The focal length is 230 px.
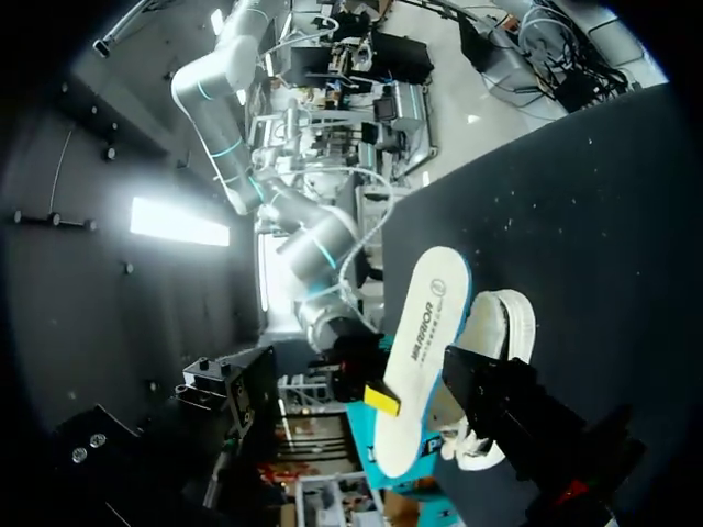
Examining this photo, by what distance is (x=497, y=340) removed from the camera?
199 mm

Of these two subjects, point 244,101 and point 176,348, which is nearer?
point 176,348

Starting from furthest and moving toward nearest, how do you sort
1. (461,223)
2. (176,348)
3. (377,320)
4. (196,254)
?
1. (196,254)
2. (176,348)
3. (377,320)
4. (461,223)

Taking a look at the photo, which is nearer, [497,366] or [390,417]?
[497,366]

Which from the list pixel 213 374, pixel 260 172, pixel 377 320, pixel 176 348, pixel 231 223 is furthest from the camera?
pixel 231 223

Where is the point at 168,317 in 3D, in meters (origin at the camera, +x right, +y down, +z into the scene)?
(-2.627, 0.670, 2.383)

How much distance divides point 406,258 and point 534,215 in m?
0.385

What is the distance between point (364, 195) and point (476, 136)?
0.815 m

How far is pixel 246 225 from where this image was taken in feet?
16.342

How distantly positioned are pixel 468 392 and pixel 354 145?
400.6cm

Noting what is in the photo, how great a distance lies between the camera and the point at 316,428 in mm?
3176

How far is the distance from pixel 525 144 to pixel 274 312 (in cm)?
562.7

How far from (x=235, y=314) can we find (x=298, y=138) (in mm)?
4601

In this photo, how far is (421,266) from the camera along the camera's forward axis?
18.0 centimetres

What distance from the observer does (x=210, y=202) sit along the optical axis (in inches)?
135.76

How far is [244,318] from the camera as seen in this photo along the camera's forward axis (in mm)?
5019

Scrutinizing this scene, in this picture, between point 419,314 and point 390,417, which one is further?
point 390,417

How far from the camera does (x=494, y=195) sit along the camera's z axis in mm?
256

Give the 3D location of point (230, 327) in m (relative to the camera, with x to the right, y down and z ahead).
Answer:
(-2.819, 1.284, 4.471)

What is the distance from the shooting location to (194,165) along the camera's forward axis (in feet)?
8.954

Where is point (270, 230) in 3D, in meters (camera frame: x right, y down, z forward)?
(-0.580, -0.264, 1.460)

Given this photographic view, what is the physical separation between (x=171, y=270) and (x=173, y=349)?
1.135m

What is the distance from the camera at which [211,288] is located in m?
3.764
